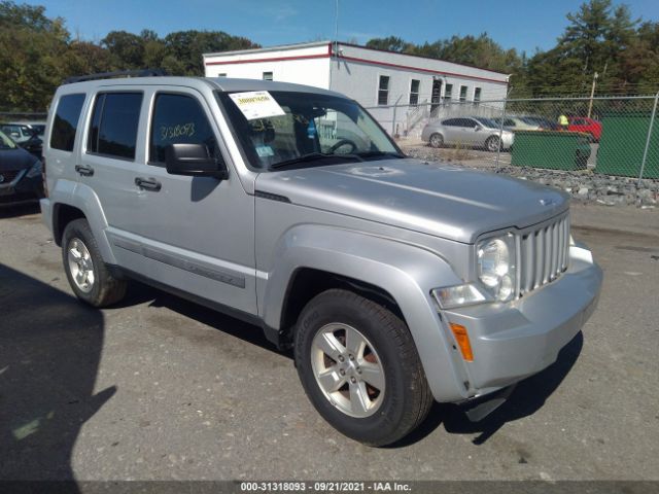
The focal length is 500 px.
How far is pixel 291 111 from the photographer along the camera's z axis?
3.61 meters

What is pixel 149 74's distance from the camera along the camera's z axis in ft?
14.7

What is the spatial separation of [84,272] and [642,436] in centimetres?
450

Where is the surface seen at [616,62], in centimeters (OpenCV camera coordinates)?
(2717, -1751, 4781)

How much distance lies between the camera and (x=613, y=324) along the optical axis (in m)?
4.38

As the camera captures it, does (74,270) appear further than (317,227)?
Yes

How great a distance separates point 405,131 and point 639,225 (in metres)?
18.0

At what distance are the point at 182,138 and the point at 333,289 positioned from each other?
64.6 inches

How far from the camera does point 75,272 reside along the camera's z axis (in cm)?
477

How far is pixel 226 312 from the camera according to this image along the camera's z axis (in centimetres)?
340

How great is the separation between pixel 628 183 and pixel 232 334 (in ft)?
33.8

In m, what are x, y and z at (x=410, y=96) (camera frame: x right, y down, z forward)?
(4.63, -8.65, 28.92)

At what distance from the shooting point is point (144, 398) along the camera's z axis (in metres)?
3.22

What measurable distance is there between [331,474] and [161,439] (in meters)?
0.98

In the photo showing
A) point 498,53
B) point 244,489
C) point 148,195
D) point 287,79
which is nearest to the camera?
point 244,489

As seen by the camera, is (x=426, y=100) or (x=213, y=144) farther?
(x=426, y=100)

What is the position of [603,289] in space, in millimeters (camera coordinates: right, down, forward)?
(2859, 445, 5258)

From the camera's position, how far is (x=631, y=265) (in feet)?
20.4

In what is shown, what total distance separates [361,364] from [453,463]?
70cm

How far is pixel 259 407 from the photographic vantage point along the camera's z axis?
3135 millimetres

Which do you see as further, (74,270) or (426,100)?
(426,100)

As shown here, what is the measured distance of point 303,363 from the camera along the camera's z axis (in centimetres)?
295

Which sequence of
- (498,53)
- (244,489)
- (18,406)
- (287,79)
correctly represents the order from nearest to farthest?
(244,489) < (18,406) < (287,79) < (498,53)
